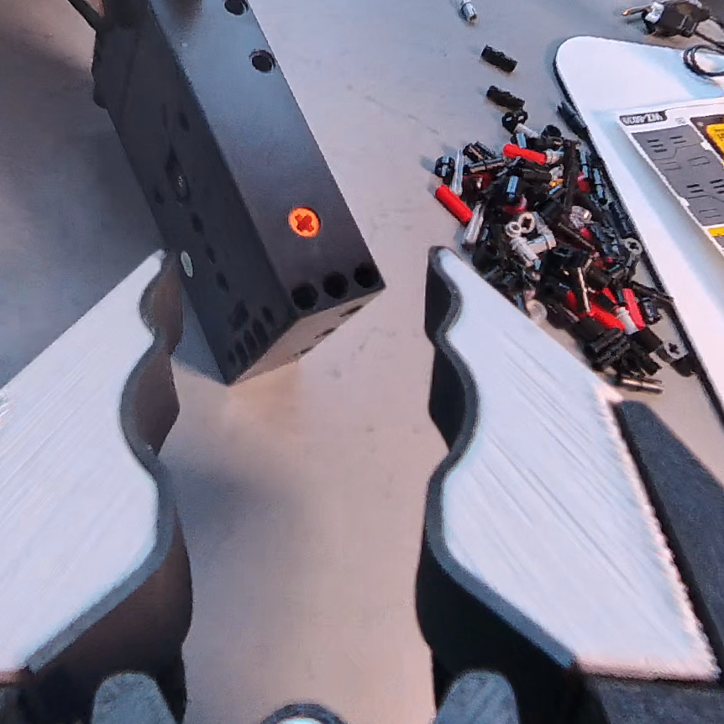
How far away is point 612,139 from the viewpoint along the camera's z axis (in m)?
0.295

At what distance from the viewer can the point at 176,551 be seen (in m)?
0.078

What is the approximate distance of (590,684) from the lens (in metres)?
0.065

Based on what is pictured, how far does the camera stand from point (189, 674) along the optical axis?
0.151 m

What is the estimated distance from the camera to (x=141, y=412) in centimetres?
9.5

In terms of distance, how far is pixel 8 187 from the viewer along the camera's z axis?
7.44 inches

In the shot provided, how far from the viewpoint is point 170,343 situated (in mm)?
127

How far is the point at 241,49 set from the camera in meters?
0.150

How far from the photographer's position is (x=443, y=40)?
0.295m
